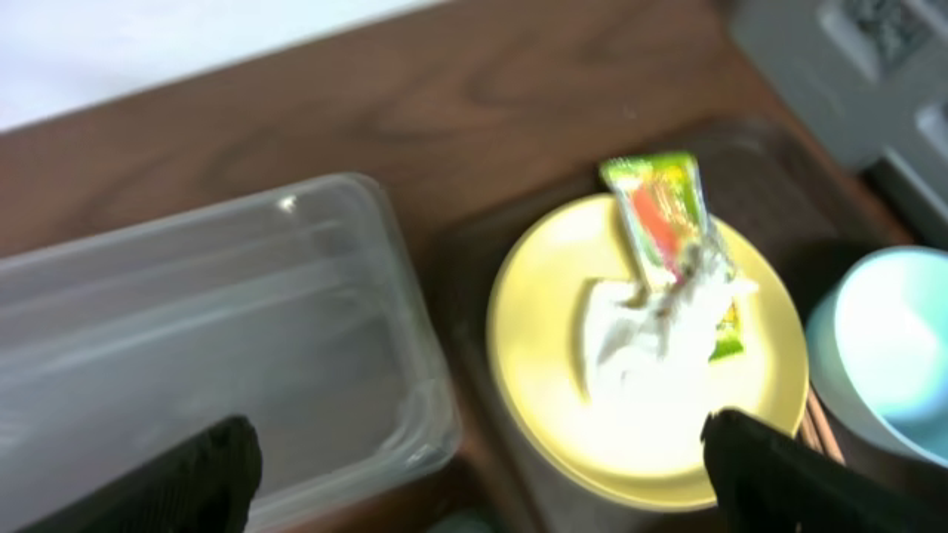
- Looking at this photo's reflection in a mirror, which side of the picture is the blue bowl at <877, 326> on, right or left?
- left
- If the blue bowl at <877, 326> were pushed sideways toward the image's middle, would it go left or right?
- left
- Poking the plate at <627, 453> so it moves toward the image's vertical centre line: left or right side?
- right
